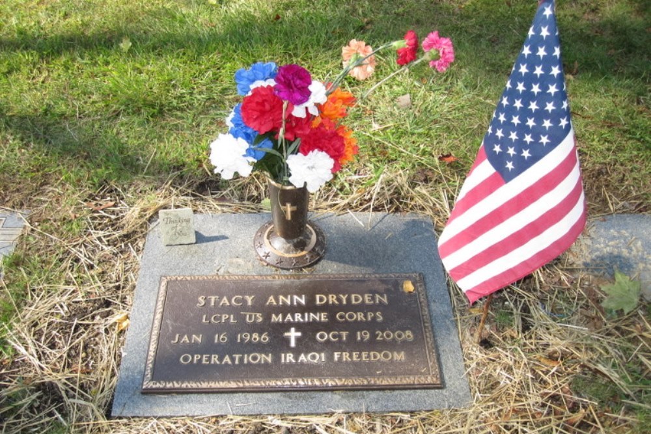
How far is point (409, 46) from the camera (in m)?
2.047
